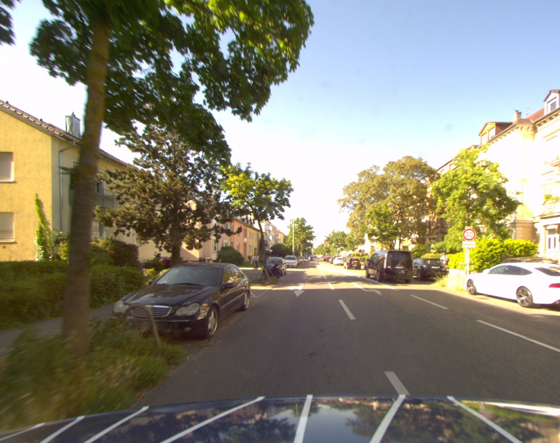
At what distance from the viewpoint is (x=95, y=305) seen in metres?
8.30

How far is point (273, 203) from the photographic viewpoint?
15.3 meters

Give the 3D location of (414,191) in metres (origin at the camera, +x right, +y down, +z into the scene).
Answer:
(16.15, -3.50, 31.57)

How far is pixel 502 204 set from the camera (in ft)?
38.3

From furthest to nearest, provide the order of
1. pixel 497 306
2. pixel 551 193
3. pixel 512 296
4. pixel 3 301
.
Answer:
pixel 551 193
pixel 497 306
pixel 512 296
pixel 3 301

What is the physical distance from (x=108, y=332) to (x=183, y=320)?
1.10m

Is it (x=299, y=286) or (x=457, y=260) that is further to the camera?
(x=457, y=260)

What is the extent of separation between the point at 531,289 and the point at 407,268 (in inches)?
263

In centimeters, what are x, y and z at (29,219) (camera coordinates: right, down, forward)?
(-1285, 7, 1598)

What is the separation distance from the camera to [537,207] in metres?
21.6

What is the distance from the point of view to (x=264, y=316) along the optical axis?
7594 mm

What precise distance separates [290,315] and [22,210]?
16314 millimetres

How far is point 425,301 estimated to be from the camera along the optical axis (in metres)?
9.58

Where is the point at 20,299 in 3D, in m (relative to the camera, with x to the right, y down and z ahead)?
(-5.47, 1.72, 6.34)

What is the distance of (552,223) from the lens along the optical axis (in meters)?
18.2

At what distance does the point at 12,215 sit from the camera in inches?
640

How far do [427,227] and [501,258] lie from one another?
780 inches

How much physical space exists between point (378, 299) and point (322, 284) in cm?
598

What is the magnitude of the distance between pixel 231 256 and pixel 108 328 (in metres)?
33.6

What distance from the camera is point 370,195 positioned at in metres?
32.8

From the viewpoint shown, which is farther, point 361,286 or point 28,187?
point 28,187

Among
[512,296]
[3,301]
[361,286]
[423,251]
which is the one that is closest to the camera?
[3,301]

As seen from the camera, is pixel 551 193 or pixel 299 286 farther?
pixel 551 193
